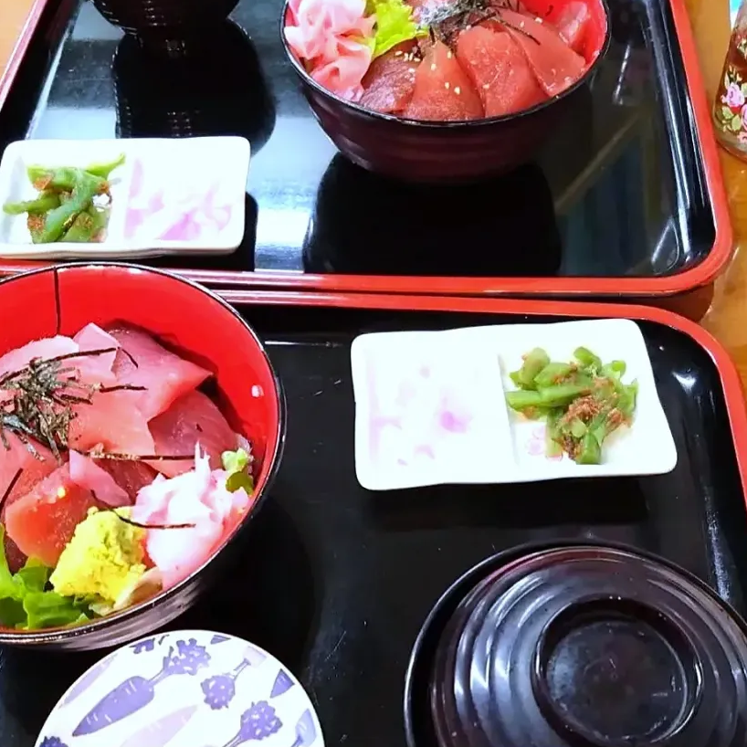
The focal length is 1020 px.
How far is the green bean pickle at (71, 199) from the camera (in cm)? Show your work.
Edges: (4, 203), (111, 203)
Actual size: about 5.6 cm
Apparent size = 111 - 4 = 107 px
Distance = focal length * actual size / apparent size = 1020 * 5.6 / 107 = 53.4 cm
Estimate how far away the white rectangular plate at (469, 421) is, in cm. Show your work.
Edges: (354, 417), (659, 398)
Actual size: about 13.3 cm
Apparent size = sqrt((659 - 354)^2 + (417 - 398)^2) = 306 px
Distance = focal length * actual size / apparent size = 1020 * 13.3 / 306 = 44.3 cm
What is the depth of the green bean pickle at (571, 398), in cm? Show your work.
Edges: (505, 395), (637, 395)
Actual size: about 5.6 cm
Apparent size = 637 - 505 = 132 px
Distance = focal length * actual size / apparent size = 1020 * 5.6 / 132 = 43.3 cm
